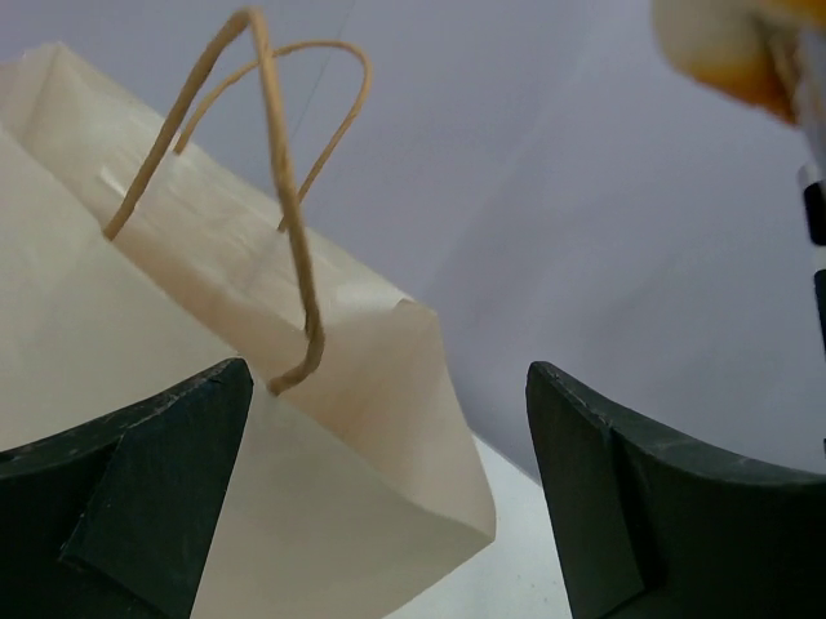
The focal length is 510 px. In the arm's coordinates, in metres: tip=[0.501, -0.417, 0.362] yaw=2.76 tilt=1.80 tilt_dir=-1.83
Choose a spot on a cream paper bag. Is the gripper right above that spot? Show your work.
Cream paper bag: at (359, 499)
Spot straight below the gripper: (325, 454)
Error right in the image ~ 0.016 m
Error up in the image ~ -0.009 m
Image right, in the arm's axes = (cos(yaw), sin(yaw)) = (cos(2.76), sin(2.76)) = (-0.928, 0.372)
Image up, in the arm's axes = (-sin(yaw), cos(yaw)) = (-0.372, -0.928)
Move = error right * image right + error up * image up = 0.016 * (-0.928, 0.372) + (-0.009) * (-0.372, -0.928) = (-0.012, 0.014) m
Goal = tip + move = (0.501, -0.417) + (-0.012, 0.014) = (0.489, -0.403) m
Distance to move = sqrt((-0.012)**2 + 0.014**2) = 0.018 m
Lined up (within 0.02 m)? 0.018 < 0.02, so yes
